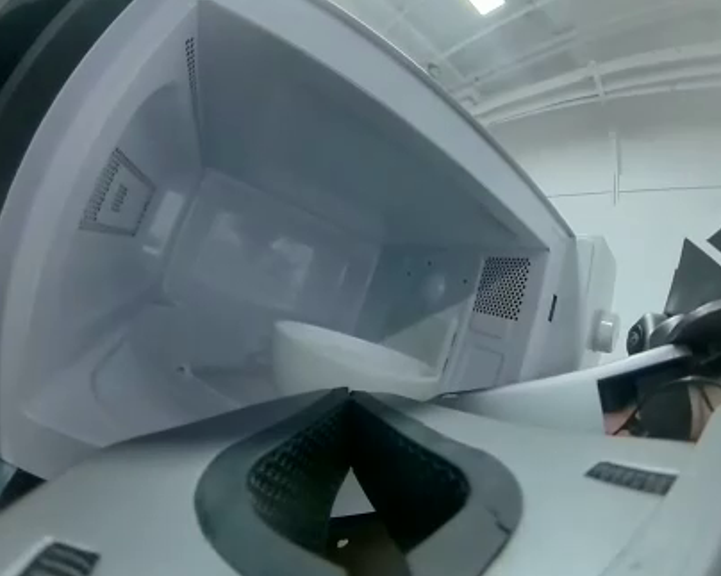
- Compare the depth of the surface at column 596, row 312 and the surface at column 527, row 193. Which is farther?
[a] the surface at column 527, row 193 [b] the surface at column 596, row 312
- b
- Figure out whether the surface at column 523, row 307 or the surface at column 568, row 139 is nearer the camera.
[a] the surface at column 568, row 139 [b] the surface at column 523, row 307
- b
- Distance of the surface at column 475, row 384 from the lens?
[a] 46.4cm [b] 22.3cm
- b
